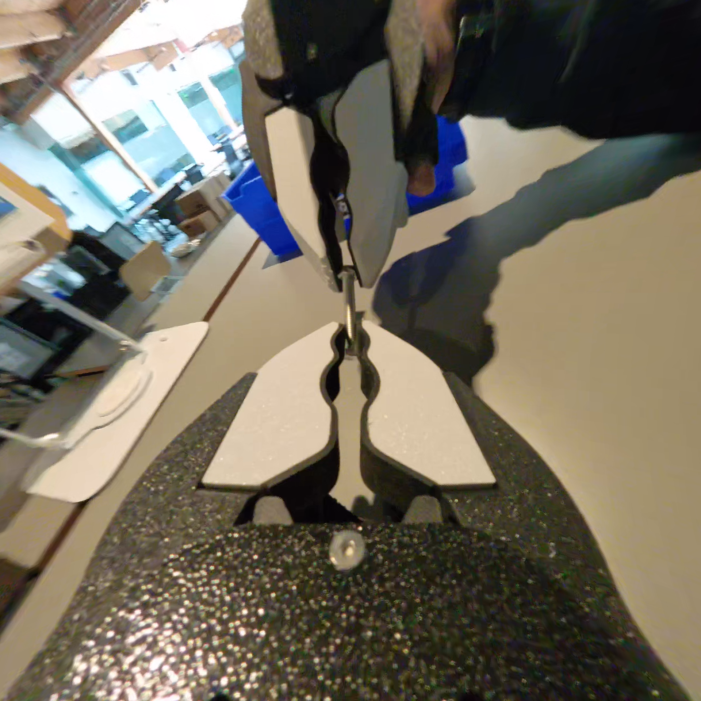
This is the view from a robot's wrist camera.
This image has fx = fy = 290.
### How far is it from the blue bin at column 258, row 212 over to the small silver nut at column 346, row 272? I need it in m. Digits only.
0.308

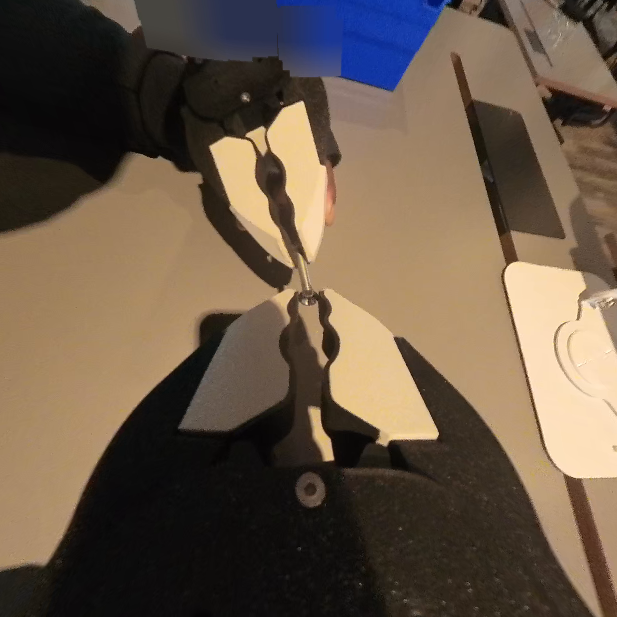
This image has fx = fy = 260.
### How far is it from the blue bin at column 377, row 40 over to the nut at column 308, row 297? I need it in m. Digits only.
0.379

